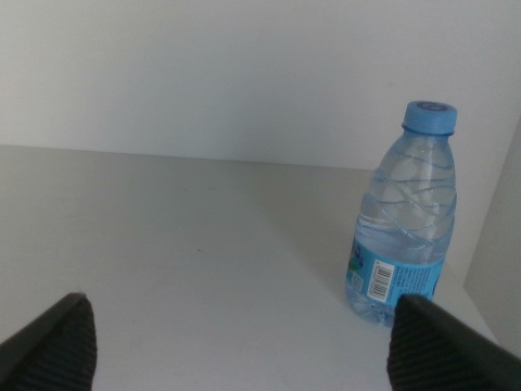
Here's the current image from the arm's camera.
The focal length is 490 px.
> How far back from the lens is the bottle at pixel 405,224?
Approx. 33 centimetres.
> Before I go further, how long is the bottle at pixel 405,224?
Approx. 16 centimetres.
